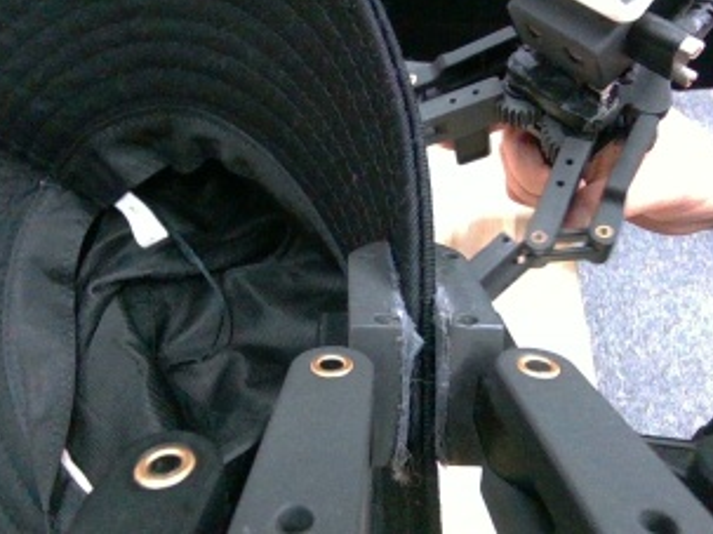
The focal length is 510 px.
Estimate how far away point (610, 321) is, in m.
1.086
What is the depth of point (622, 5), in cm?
16.7
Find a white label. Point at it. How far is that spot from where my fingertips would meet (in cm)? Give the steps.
Where the fingertips would meet: pixel (401, 285), depth ~ 11.4 cm
White label: pixel (142, 219), depth ~ 27.6 cm
Ahead = object depth - fingertip depth = 27.6 - 11.4 = 16.2 cm
Right of the fingertips ~ -12.6 cm
Down from the fingertips ~ -2.5 cm
Distance = sqrt(ahead**2 + right**2 + down**2) = sqrt(16.2**2 + (-12.6)**2 + (-2.5)**2) = 20.7 cm
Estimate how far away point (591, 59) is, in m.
0.185
